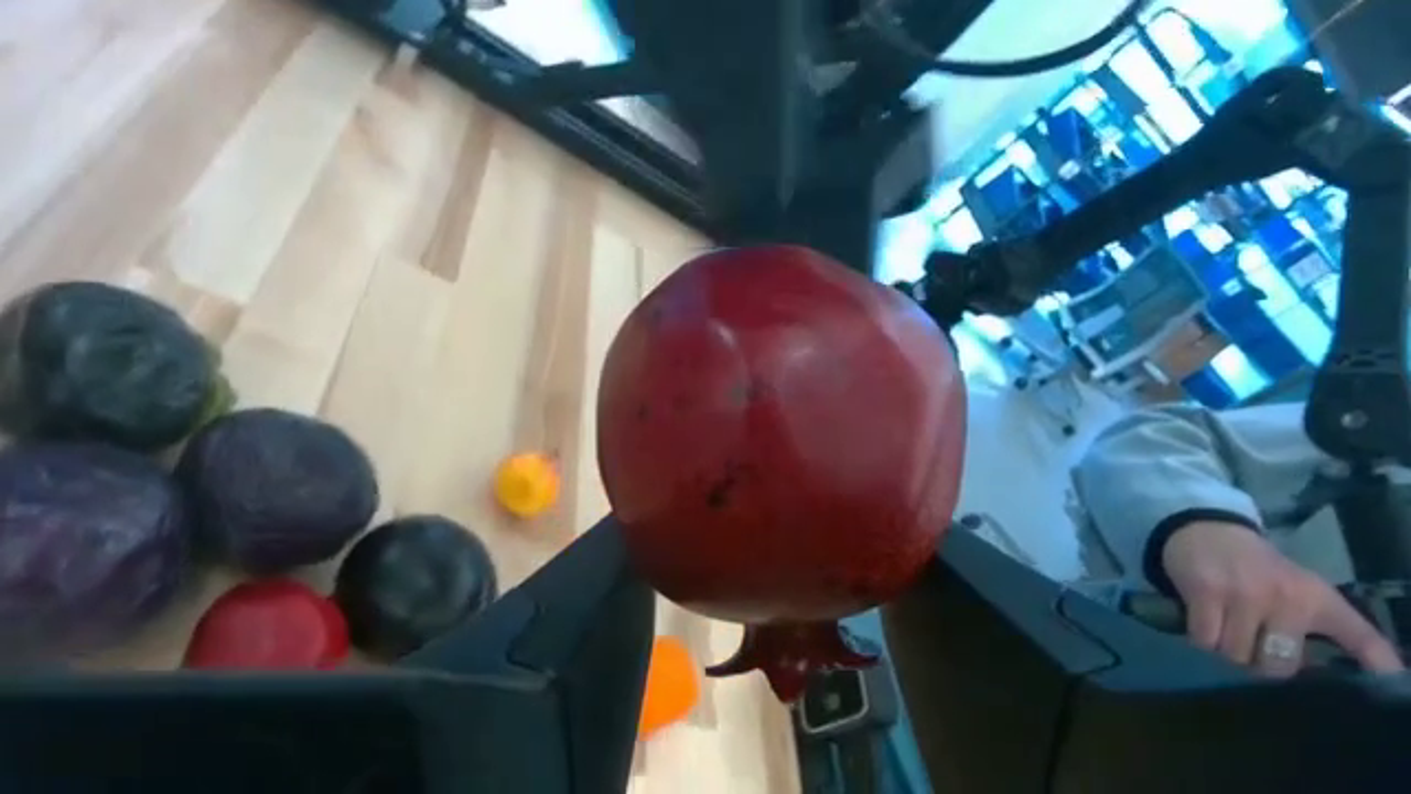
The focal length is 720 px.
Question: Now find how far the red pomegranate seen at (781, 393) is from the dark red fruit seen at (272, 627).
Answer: 221 mm.

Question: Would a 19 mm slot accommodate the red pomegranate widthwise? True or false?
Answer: False.

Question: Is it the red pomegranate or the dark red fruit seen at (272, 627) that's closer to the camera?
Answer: The red pomegranate.

